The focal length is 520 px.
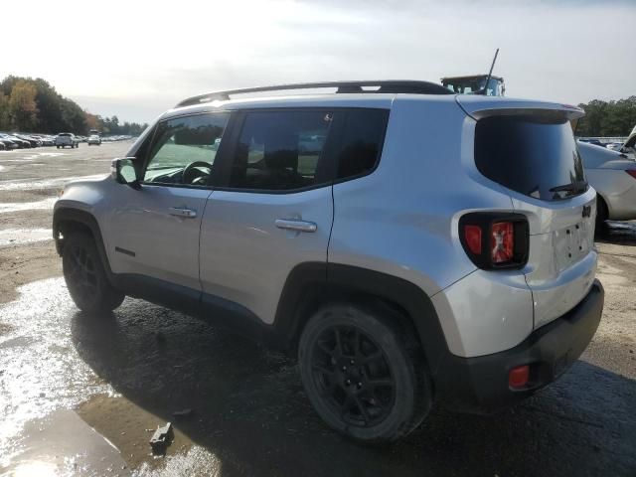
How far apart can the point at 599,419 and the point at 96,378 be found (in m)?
3.31

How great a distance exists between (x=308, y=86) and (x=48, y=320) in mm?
3316

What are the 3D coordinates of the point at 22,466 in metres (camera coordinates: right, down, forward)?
(-1.54, 1.19, 2.71)

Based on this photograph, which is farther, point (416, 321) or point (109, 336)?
point (109, 336)

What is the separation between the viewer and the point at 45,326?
4.61m

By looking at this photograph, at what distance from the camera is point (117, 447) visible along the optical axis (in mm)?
2896

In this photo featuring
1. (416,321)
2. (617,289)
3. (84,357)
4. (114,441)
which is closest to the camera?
(416,321)

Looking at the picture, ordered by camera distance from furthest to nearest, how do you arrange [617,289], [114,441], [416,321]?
[617,289]
[114,441]
[416,321]

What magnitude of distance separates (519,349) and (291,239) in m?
1.28

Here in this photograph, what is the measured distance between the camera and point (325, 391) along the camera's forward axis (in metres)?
2.97

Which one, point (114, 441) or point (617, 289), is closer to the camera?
point (114, 441)

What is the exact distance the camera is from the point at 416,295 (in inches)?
95.2

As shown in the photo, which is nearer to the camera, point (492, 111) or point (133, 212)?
point (492, 111)

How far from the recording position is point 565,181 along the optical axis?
9.34 feet

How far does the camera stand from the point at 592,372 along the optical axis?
148 inches

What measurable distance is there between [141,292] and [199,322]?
742 mm

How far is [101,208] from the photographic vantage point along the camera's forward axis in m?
4.31

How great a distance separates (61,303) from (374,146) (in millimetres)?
3975

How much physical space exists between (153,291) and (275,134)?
164cm

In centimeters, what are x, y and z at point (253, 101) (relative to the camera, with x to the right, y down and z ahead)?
(-42, -90, 340)

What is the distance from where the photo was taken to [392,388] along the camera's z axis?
2.67 m

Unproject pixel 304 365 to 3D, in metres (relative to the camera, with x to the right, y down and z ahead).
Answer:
(-0.08, 0.73, 3.01)

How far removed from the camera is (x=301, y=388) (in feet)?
11.6
